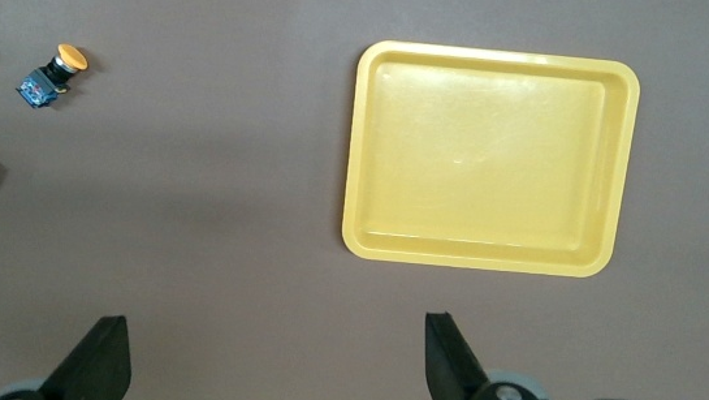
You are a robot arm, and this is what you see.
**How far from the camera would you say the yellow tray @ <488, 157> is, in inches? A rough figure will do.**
It's 25 in away.

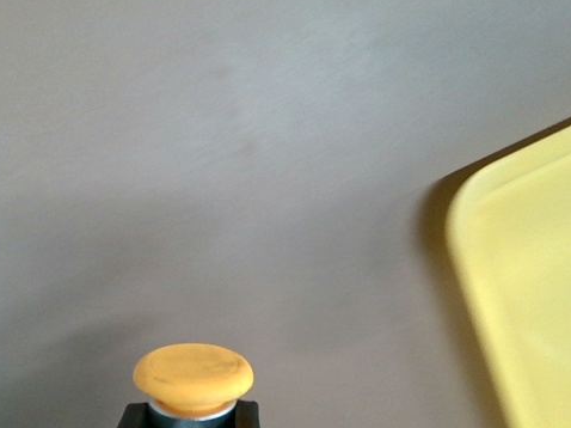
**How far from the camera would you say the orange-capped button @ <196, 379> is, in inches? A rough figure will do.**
It's 6 in away.

